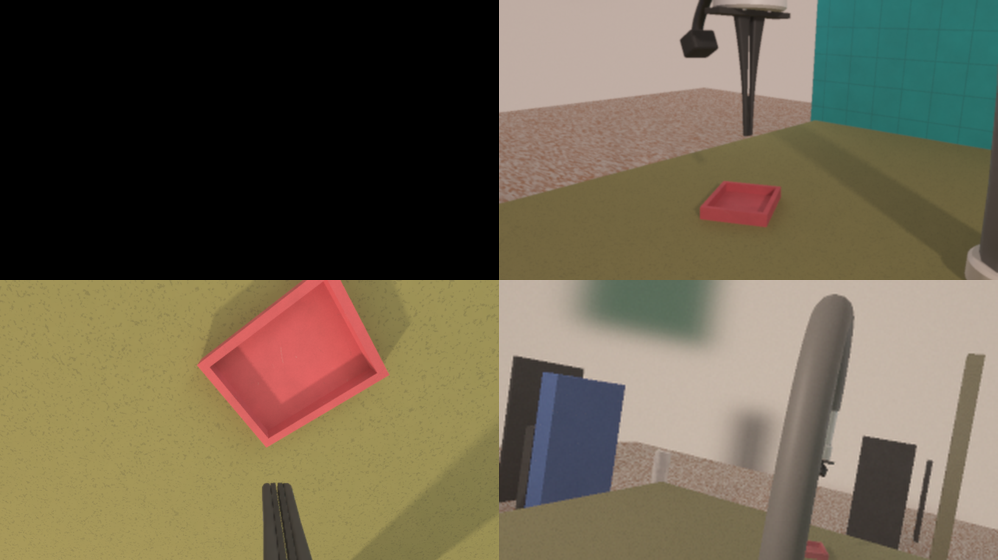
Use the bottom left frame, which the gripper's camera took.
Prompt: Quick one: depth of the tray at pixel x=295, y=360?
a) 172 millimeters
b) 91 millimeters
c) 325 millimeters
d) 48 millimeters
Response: a)

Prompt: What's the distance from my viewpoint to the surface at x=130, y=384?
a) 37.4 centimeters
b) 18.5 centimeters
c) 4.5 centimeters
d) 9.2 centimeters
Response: b)

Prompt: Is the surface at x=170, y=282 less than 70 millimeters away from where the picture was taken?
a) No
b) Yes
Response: a)

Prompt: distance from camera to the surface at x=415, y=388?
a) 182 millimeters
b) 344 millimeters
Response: a)

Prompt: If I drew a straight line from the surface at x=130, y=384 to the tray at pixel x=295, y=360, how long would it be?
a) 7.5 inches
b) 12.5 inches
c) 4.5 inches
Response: c)

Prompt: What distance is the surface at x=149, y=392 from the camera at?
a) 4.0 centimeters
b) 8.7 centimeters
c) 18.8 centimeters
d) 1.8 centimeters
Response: c)

